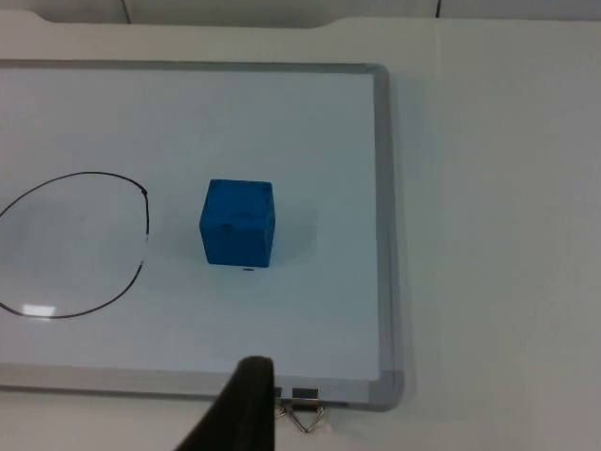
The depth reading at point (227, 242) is 0.439 m.
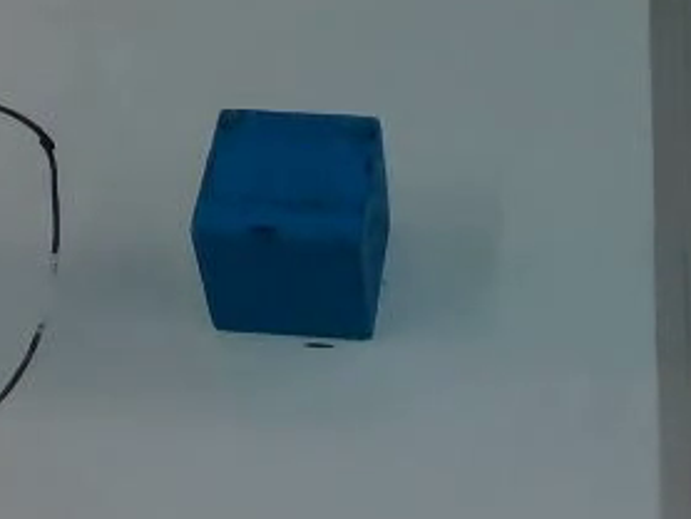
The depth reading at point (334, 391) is 0.452 m.
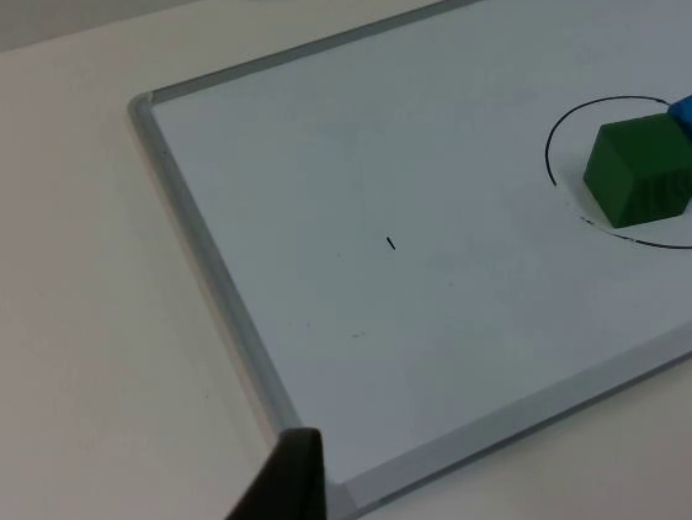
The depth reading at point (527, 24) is 0.673 m.
